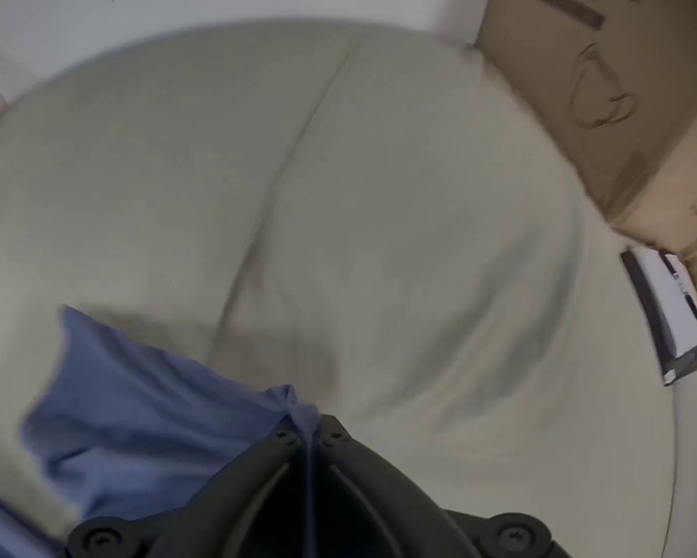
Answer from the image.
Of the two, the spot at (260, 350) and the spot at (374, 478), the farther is the spot at (260, 350).
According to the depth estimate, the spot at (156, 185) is 218 millimetres from the camera.
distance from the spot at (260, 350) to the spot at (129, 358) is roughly 84 millimetres
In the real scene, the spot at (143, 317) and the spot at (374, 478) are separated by 177 millimetres, point to point.
